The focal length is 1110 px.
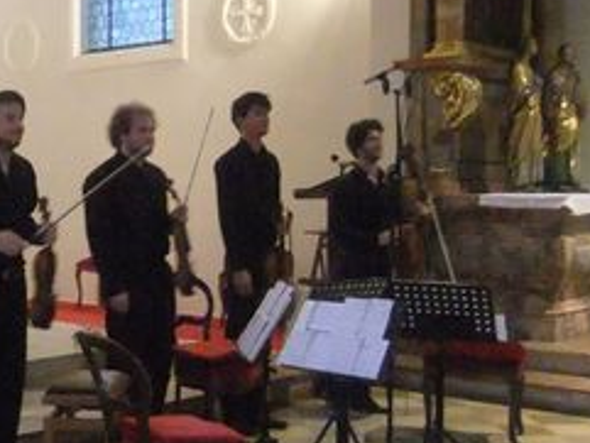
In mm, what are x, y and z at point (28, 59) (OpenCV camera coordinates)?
(-2875, -1751, 11760)

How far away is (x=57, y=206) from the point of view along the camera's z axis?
11.6 meters

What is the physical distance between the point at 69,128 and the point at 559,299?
589cm

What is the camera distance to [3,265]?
4.32 meters

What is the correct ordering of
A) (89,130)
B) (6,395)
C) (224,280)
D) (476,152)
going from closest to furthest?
1. (6,395)
2. (224,280)
3. (476,152)
4. (89,130)

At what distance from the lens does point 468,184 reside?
8015 millimetres

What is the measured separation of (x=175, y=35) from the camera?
10419 millimetres

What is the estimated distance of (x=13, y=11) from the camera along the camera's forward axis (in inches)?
469

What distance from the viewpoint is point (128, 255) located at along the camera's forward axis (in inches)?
185

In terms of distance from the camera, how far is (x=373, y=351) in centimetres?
379

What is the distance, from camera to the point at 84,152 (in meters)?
11.2

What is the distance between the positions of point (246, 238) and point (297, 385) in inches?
56.6

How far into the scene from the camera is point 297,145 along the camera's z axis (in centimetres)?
951

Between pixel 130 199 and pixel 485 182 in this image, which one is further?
pixel 485 182

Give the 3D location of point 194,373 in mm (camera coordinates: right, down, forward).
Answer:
(-436, 661, 4779)

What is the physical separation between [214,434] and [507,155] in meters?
5.12

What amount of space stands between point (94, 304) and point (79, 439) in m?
5.98

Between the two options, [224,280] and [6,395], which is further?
[224,280]

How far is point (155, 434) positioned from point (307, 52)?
6.35 m

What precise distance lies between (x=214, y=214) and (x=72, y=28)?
9.21ft

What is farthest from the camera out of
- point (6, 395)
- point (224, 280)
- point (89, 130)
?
point (89, 130)

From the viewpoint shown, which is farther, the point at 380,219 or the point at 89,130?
the point at 89,130

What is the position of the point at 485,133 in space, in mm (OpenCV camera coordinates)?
(1341, -622, 8208)
